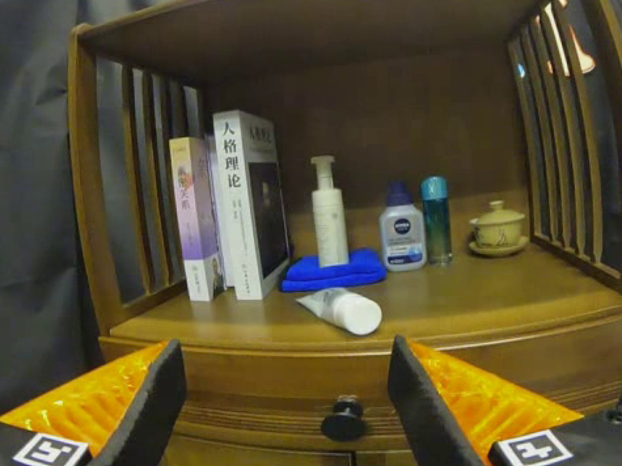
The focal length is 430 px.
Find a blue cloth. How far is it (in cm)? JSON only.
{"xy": [309, 279], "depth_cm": 53.3}
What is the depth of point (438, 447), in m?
0.08
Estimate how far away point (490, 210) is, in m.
0.63
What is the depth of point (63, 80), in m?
1.02
